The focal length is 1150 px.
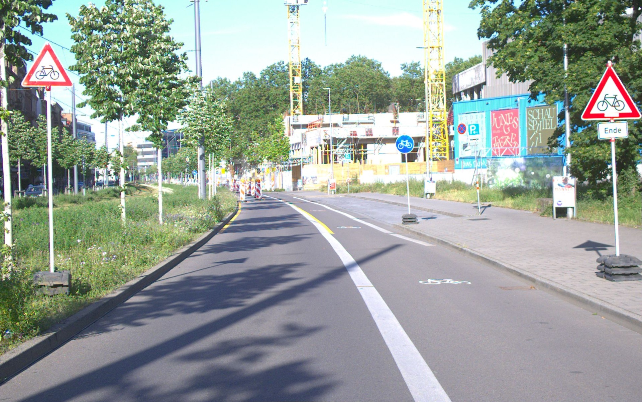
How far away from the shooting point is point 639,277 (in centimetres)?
1547

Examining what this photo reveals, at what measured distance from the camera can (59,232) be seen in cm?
2072

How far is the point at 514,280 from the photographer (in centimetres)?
1770

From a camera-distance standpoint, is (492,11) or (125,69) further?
(492,11)

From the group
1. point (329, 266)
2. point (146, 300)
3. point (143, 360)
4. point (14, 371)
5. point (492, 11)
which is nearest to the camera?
point (14, 371)

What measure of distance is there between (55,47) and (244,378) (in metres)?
5.88

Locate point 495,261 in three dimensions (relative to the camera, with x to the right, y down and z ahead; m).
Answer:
(3.22, 1.17, 20.84)

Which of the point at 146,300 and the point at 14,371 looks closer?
the point at 14,371

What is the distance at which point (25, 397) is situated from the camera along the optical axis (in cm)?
794

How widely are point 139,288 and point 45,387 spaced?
656cm

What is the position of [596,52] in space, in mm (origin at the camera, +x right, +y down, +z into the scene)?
(7902, -4083, 32600)

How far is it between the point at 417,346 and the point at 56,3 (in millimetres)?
7600

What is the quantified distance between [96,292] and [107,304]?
0.96m

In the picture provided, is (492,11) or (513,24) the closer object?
(513,24)

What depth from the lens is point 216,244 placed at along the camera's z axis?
2615cm

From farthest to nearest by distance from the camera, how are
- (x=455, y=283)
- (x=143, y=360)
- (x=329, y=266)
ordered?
(x=329, y=266) → (x=455, y=283) → (x=143, y=360)

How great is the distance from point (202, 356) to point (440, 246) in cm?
1666

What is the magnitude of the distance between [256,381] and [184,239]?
1514 centimetres

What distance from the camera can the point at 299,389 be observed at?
832 centimetres

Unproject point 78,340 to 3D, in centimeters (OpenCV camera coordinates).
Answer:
(-227, 134, 1081)

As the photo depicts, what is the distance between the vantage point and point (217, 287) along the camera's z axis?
52.1 feet

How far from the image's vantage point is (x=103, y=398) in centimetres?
787

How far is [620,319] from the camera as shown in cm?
1252
